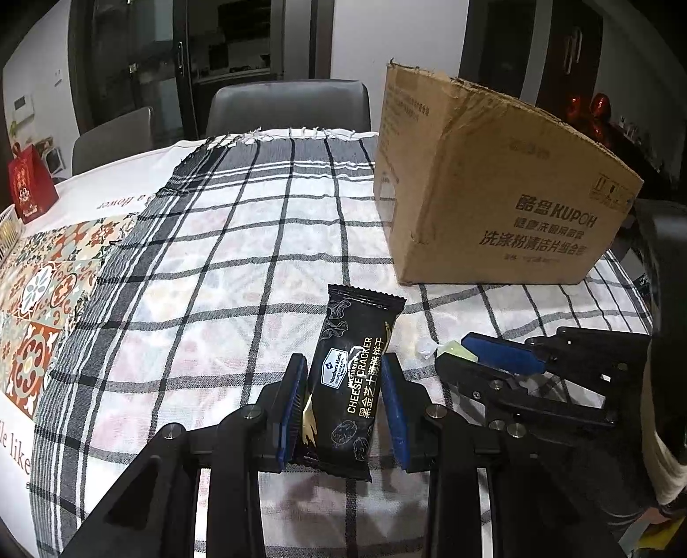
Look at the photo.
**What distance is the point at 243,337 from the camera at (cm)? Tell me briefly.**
Seen from the camera, the point at 243,337 lies at a depth of 16.7 cm.

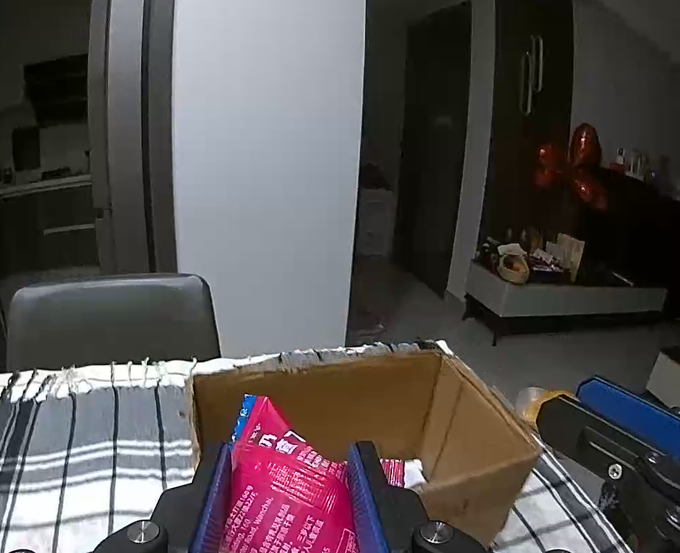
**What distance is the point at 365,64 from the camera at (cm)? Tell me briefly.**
Seen from the camera, the point at 365,64 lies at a depth of 125.2 cm.

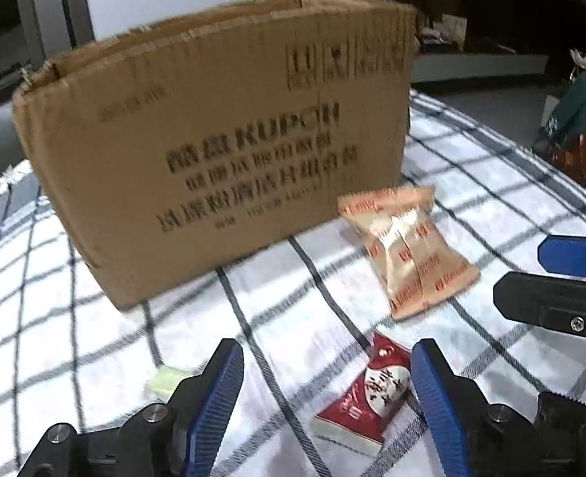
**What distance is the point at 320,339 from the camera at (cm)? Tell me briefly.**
Seen from the camera, the point at 320,339 lies at a depth of 18.5 cm.

